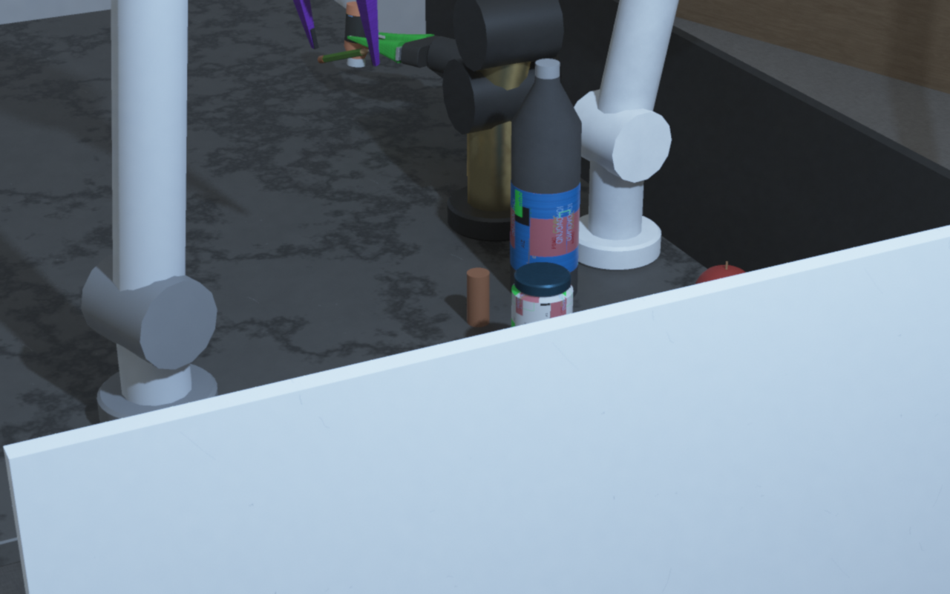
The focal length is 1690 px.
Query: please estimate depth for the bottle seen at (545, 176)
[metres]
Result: 2.09
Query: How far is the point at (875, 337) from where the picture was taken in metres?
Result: 1.59
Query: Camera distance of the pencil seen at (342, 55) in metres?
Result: 1.95
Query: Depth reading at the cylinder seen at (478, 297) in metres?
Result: 2.10
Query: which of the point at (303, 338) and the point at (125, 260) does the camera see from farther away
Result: point at (303, 338)
